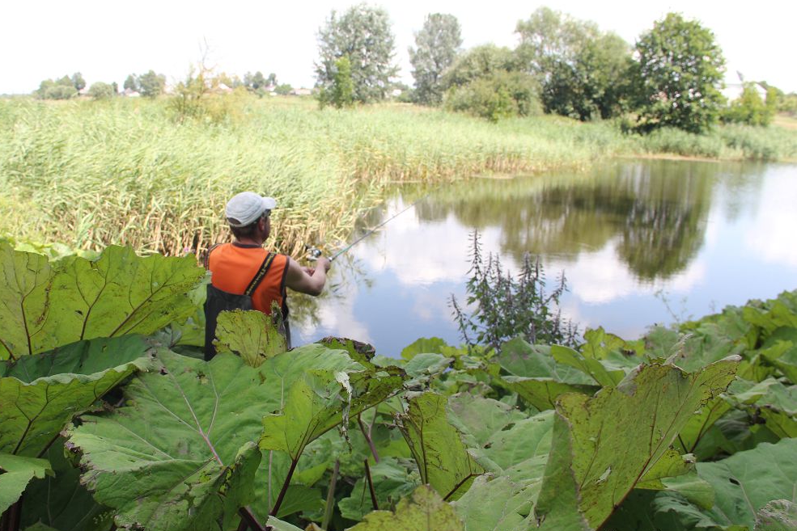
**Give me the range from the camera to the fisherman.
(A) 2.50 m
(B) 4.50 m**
B

